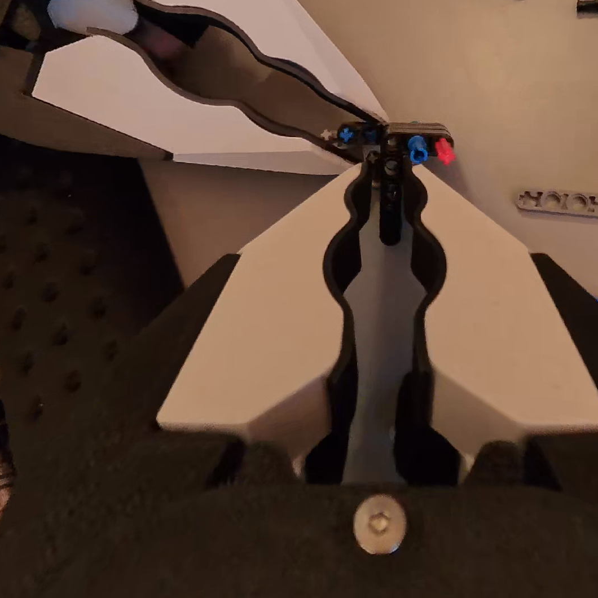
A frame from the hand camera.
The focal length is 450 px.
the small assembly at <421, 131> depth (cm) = 13.4
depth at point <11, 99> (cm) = 14.1
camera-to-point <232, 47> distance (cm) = 21.4
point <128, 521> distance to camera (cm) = 6.4
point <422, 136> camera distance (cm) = 13.3
